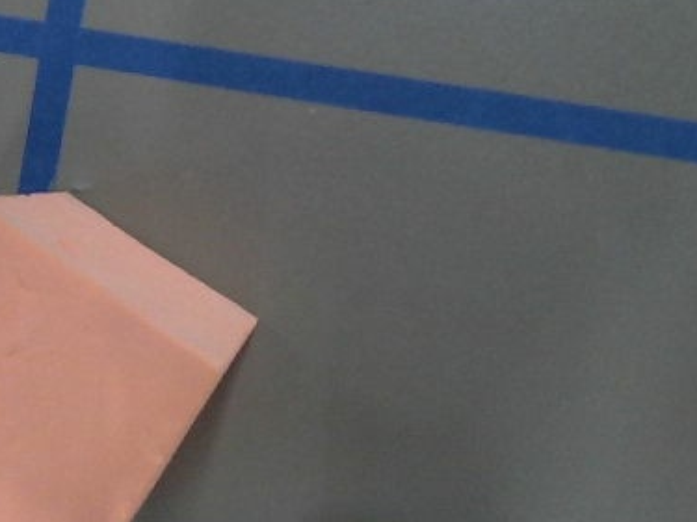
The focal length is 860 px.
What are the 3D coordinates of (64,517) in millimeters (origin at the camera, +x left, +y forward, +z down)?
(59, 178, 53)

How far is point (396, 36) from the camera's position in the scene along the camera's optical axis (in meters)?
0.23

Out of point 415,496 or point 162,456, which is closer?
point 162,456

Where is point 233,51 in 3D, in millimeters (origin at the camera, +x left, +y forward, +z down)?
(31, 229, -57)

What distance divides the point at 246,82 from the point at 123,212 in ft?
0.16

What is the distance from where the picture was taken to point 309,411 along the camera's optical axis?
23.9 centimetres

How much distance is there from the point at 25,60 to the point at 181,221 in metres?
0.06

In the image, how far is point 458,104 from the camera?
23.0cm

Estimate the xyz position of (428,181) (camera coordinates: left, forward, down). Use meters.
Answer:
(-0.021, 0.233, -0.022)

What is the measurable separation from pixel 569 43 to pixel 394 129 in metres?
0.05

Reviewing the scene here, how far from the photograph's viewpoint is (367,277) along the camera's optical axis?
236 mm

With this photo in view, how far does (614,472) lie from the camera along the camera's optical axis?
241mm

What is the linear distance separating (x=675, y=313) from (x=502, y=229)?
1.95 inches

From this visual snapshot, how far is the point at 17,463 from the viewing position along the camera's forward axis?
0.578 ft

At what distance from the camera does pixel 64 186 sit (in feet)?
0.76

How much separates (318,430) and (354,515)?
0.03 m

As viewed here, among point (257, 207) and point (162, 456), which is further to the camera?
point (257, 207)

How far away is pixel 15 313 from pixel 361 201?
3.87 inches

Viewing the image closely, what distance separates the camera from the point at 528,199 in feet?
0.77

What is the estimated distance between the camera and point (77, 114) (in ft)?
0.76
